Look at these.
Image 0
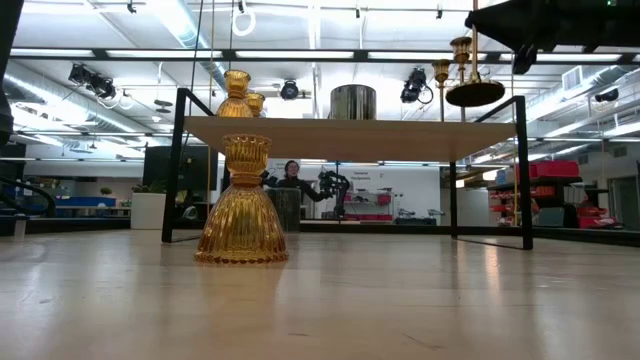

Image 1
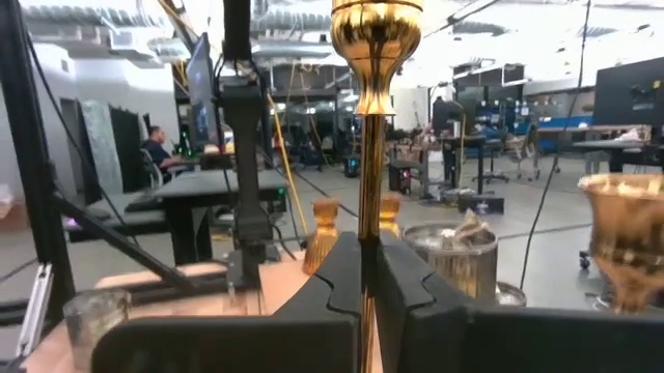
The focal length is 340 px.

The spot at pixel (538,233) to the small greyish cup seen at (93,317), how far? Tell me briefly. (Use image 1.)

Approximately 3.83 metres.

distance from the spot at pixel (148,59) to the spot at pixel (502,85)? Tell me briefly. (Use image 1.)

Around 5.83 metres.

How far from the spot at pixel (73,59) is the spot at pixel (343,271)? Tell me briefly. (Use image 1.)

6.78 metres or so.

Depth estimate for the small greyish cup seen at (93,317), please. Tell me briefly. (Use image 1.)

The camera is 0.48 metres from the small greyish cup seen at (93,317).

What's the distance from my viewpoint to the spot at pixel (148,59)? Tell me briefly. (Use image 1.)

Somewhere near 5.51 metres.

